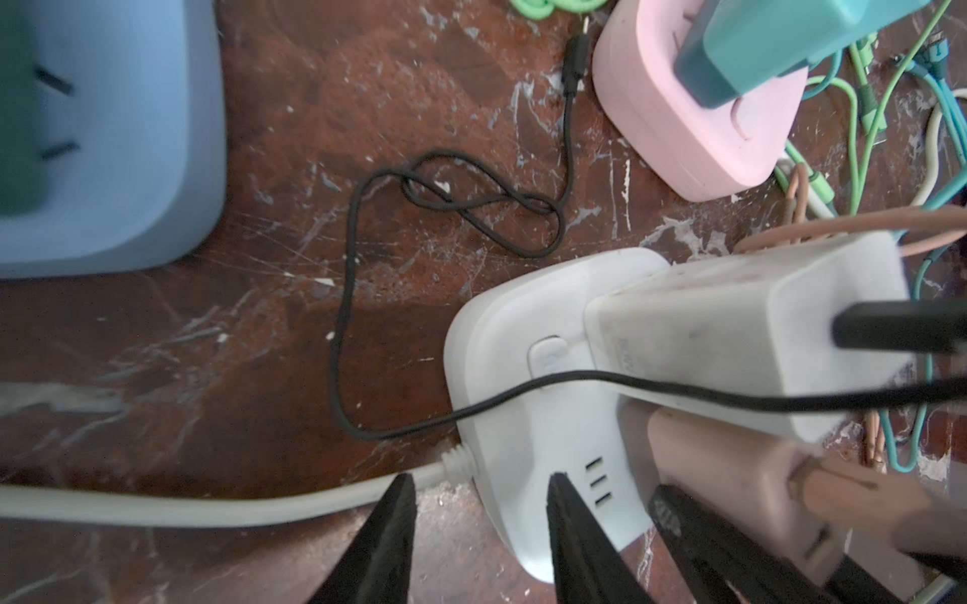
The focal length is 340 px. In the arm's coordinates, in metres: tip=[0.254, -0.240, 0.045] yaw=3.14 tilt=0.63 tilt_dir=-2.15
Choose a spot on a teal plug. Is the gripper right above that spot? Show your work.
Teal plug: pixel (784, 47)
Going straight down, the gripper lands at: (459, 472)
Gap right in the picture: about 0.094 m
Gap up in the picture: about 0.126 m
Picture right, in the arm's axes = (cos(yaw), sin(yaw)) = (cos(3.14), sin(3.14)) = (-1.000, 0.002)
Picture up, in the arm's axes = (-sin(yaw), cos(yaw)) = (-0.002, -1.000)
Move = gap right * picture right + gap up * picture up = 0.094 * (-1.000, 0.002) + 0.126 * (-0.002, -1.000) = (-0.094, -0.126) m
New position = tip + move = (0.254, -0.240) + (-0.094, -0.126) = (0.160, -0.366) m
Length of the move = sqrt((-0.094)^2 + (-0.126)^2) = 0.157 m
Lined up (within 0.02 m)? 0.157 >= 0.02, so no
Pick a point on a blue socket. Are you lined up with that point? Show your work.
Blue socket: pixel (105, 172)
Going straight down, the gripper lands at: (459, 472)
Gap right in the picture: about -0.083 m
Gap up in the picture: about 0.075 m
Picture right, in the arm's axes = (cos(yaw), sin(yaw)) = (cos(3.14), sin(3.14)) = (-1.000, 0.002)
Picture up, in the arm's axes = (-sin(yaw), cos(yaw)) = (-0.002, -1.000)
Move = gap right * picture right + gap up * picture up = -0.083 * (-1.000, 0.002) + 0.075 * (-0.002, -1.000) = (0.083, -0.075) m
New position = tip + move = (0.254, -0.240) + (0.083, -0.075) = (0.337, -0.315) m
Length of the move = sqrt(0.083^2 + (-0.075)^2) = 0.112 m
Lined up (within 0.02 m)? 0.112 >= 0.02, so no
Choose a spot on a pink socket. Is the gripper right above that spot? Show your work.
Pink socket: pixel (680, 120)
Going straight down, the gripper lands at: (459, 472)
Gap right in the picture: about 0.091 m
Gap up in the picture: about 0.121 m
Picture right, in the arm's axes = (cos(yaw), sin(yaw)) = (cos(3.14), sin(3.14)) = (-1.000, 0.002)
Picture up, in the arm's axes = (-sin(yaw), cos(yaw)) = (-0.002, -1.000)
Move = gap right * picture right + gap up * picture up = 0.091 * (-1.000, 0.002) + 0.121 * (-0.002, -1.000) = (-0.091, -0.121) m
New position = tip + move = (0.254, -0.240) + (-0.091, -0.121) = (0.163, -0.361) m
Length of the move = sqrt((-0.091)^2 + (-0.121)^2) = 0.151 m
Lined up (within 0.02 m)? 0.151 >= 0.02, so no
